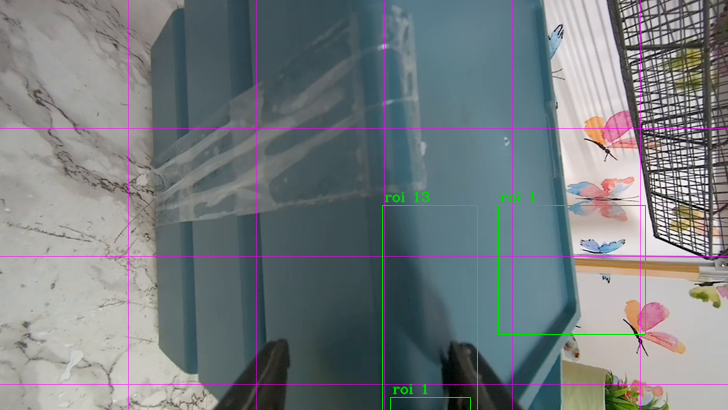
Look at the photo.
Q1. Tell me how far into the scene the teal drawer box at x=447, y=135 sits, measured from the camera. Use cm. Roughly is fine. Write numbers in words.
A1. Eleven centimetres.

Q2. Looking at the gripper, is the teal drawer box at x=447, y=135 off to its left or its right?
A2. Right.

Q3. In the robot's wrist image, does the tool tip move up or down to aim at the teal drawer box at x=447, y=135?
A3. Up.

